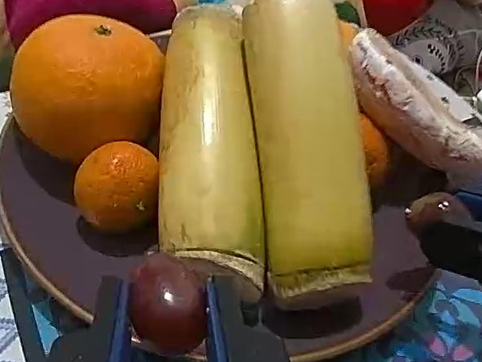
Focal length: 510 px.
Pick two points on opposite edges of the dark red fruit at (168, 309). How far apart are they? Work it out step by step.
Physical size ≈ 2.4 cm
Endpoints: (168, 254), (168, 352)
Size in the image = 352 - 254 = 98 px
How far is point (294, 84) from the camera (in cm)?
15.7
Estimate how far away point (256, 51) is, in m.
0.168
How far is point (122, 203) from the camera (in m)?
0.173
